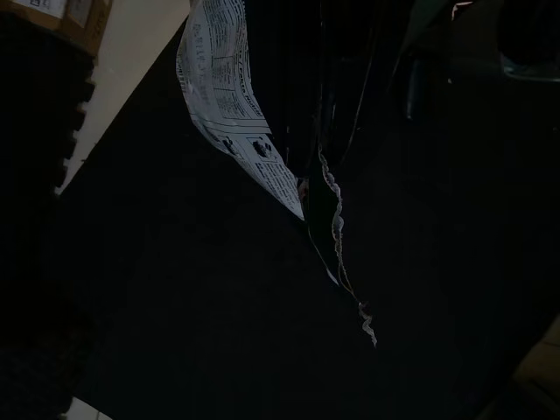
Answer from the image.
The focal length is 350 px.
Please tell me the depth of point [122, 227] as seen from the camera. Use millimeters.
610
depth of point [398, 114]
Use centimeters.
65.2
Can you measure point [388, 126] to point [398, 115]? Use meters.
0.028
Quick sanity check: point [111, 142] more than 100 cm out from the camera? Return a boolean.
false
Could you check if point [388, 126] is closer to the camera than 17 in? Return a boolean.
false
